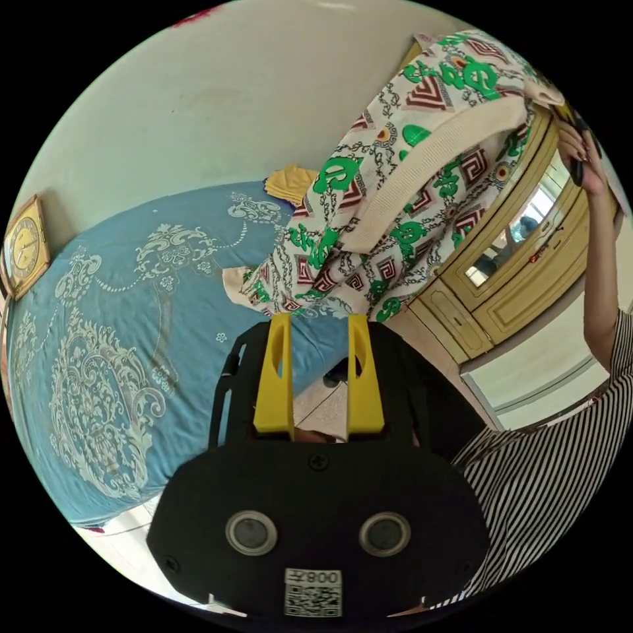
> In terms of depth, which comes first from the camera: the surface at (189, 280) or the surface at (221, 208)?
surface at (189, 280)
> What distance separates the surface at (255, 162) from the camera, in centimeters? A rough figure will do. Number only.
106
> How far would I have to move to get from the surface at (284, 449) to the surface at (255, 162) in a straight line, in centimeters? A rough figure will do. Number only.
163
> Please tell me whether the surface at (463, 272) or the surface at (284, 449) is farther from the camera.
surface at (463, 272)
> Estimate the distance from the camera to the surface at (483, 350). Measure in centimeters. A rough figure will do. Number only.
159
> Depth to the surface at (476, 379), please. Measure in centimeters. A rough figure will do. Number only.
165
